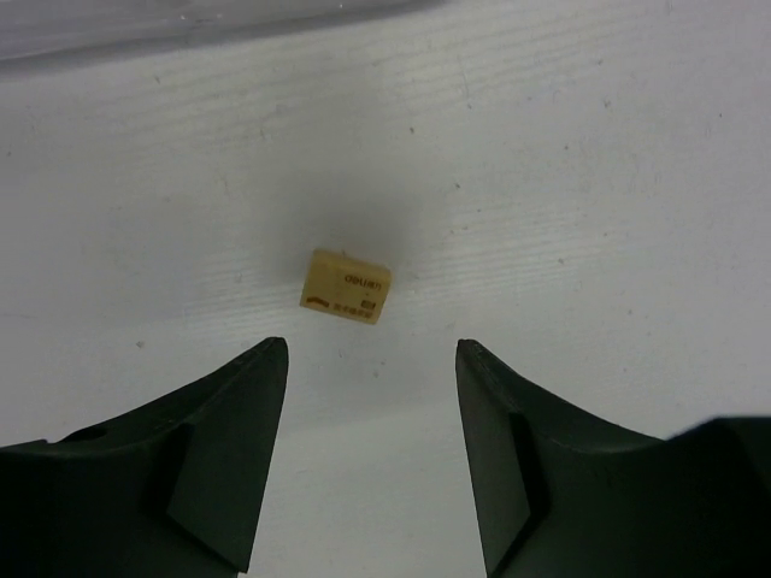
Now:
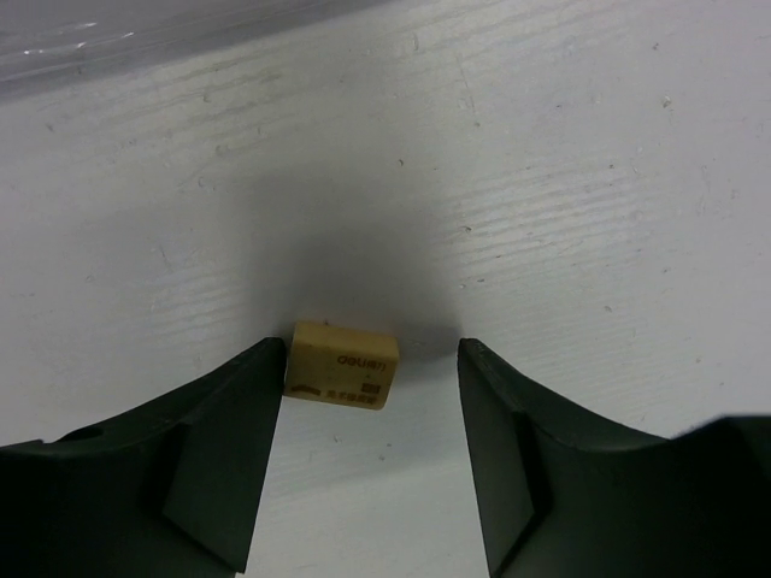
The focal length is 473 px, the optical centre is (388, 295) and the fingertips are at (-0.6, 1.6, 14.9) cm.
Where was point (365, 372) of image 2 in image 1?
[365, 290]
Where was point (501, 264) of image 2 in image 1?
[482, 216]
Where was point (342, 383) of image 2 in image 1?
[346, 298]
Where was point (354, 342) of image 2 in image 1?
[359, 265]
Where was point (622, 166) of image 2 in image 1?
[574, 148]
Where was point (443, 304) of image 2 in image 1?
[432, 244]
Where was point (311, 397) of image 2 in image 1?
[321, 309]
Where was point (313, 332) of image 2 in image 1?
[328, 256]
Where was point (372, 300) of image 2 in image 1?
[378, 237]
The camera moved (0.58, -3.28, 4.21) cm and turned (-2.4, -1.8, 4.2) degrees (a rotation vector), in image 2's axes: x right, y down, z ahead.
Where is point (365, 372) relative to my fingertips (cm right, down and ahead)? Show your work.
In image 1: (365, 290)
Lens distortion: small
Corrected for the turn = (365, 290) rotated by (2.4, 1.8, -4.2) degrees = (379, 271)
Disparity in y = 271 - 372 = -101 px
Pixels from centre = 271 - 295 = -24 px
Depth = (focal length * move down - pixels from centre * move ahead) / disparity = (473 * (-3.28) - (-24) * 4.21) / (-101) = (-1551.44 - (-101.04)) / (-101) = -1450.4 / (-101) = 14.4 cm
Right of the camera = (x - centre x) * depth / focal length = (365 - 388) * 14.4 / 473 = -0.7 cm
Down from the camera = (y - centre y) * depth / focal length = (372 - 295) * 14.4 / 473 = 2.3 cm
From the fingertips = (right, down, depth) - fingertips = (-0.7, 2.3, 14.4) - (-0.6, 1.6, 14.9) = (-0.1, 0.7, -0.5) cm
Is that point where the fingertips would close? yes
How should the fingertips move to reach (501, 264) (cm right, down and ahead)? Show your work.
In image 1: (482, 216)
Lens distortion: small
Corrected for the turn = (482, 216) rotated by (2.4, 1.8, -4.2) degrees = (492, 188)
Disparity in y = 188 - 264 = -76 px
Pixels from centre = 188 - 295 = -107 px
Depth = (focal length * move down - pixels from centre * move ahead) / disparity = (473 * (-3.28) - (-107) * 4.21) / (-76) = (-1551.44 - (-450.47)) / (-76) = -1100.97 / (-76) = 14.5 cm
Right of the camera = (x - centre x) * depth / focal length = (501 - 388) * 14.5 / 473 = 3.5 cm
Down from the camera = (y - centre y) * depth / focal length = (264 - 295) * 14.5 / 473 = -1.0 cm
From the fingertips = (right, down, depth) - fingertips = (3.5, -1.0, 14.5) - (-0.6, 1.6, 14.9) = (4.1, -2.6, -0.4) cm
Is that point where the fingertips would close? no
